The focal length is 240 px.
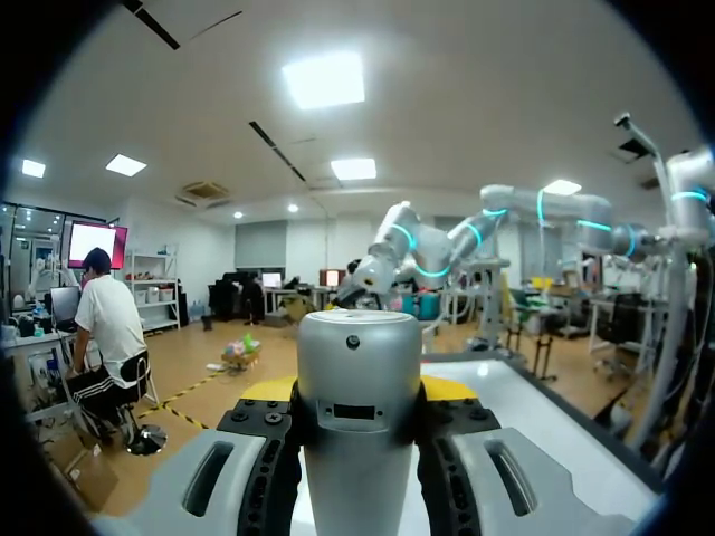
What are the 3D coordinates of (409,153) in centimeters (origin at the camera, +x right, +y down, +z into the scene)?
(59.3, -159.3, 273.0)

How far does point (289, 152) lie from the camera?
8.537 ft

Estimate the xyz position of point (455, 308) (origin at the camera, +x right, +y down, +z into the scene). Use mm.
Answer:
(1830, 644, 4457)

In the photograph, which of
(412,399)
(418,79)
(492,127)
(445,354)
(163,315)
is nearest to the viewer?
(412,399)

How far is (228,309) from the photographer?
4780mm

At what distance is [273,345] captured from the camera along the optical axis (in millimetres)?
3282

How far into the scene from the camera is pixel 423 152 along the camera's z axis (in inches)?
105.26

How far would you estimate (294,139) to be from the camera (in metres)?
2.302

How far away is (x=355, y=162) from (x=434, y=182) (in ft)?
4.665

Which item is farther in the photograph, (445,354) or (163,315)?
(163,315)

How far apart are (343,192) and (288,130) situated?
1.930 metres

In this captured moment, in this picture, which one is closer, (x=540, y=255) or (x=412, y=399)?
(x=412, y=399)

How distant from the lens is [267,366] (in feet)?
8.072

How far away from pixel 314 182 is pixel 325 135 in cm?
140.0

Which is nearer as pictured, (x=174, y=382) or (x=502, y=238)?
(x=174, y=382)

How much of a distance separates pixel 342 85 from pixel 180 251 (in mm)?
4566

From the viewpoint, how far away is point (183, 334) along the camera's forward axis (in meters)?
3.217

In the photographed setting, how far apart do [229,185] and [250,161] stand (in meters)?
0.998

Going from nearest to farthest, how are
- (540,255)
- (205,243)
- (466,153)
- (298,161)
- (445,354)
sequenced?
1. (445,354)
2. (466,153)
3. (298,161)
4. (540,255)
5. (205,243)

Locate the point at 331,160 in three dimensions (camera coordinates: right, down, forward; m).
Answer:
(-0.439, -1.581, 2.922)

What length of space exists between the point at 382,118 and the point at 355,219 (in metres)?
3.117

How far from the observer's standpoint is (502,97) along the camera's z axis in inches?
54.37

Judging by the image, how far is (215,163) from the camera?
8.228 ft
